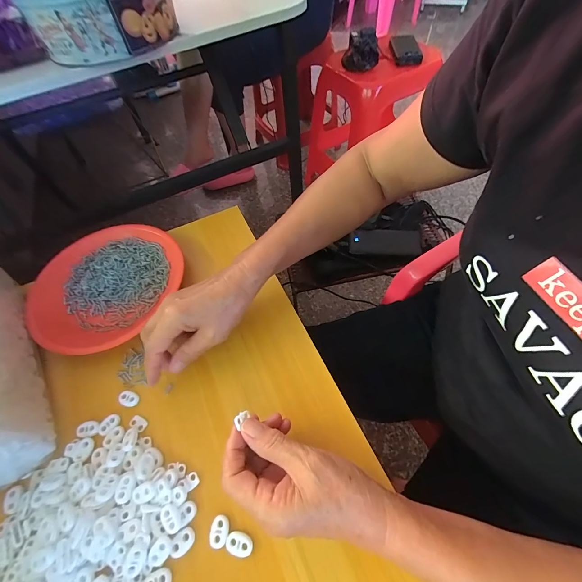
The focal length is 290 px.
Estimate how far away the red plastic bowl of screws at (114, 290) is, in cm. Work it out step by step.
Edges: (43, 348), (162, 230)
Physical span ≈ 22.7 cm
Span in pixels = sqrt((162 - 43)^2 + (348 - 230)^2) = 168 px
Depth = focal length * physical span / span in pixels = 290 * 22.7 / 168 = 39.2 cm
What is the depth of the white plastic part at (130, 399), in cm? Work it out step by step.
Edges: (117, 399), (139, 399)
Physical span ≈ 2.4 cm
Span in pixels = 139 - 117 = 22 px
Depth = focal length * physical span / span in pixels = 290 * 2.4 / 22 = 31.6 cm
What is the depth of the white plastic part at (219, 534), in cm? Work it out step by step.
Edges: (223, 514), (216, 549)
Physical span ≈ 3.1 cm
Span in pixels = sqrt((223 - 216)^2 + (549 - 514)^2) = 36 px
Depth = focal length * physical span / span in pixels = 290 * 3.1 / 36 = 25.0 cm
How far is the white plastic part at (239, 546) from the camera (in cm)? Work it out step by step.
Edges: (225, 544), (253, 544)
Physical span ≈ 2.4 cm
Span in pixels = 253 - 225 = 28 px
Depth = focal length * physical span / span in pixels = 290 * 2.4 / 28 = 24.9 cm
